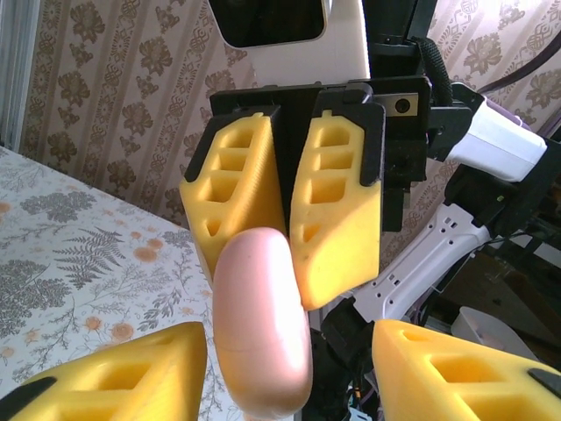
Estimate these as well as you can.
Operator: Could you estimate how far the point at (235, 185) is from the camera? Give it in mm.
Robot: Approximately 111 millimetres.
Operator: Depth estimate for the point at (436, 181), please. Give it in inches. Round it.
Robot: That's 29 inches.
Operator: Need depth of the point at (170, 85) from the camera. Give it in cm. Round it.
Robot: About 69 centimetres from the camera.
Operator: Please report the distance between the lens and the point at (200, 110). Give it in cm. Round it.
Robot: That's 70 centimetres.
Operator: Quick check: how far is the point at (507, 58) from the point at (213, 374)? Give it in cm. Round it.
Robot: Roughly 75 centimetres in a straight line.
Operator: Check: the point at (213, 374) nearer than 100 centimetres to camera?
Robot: Yes.
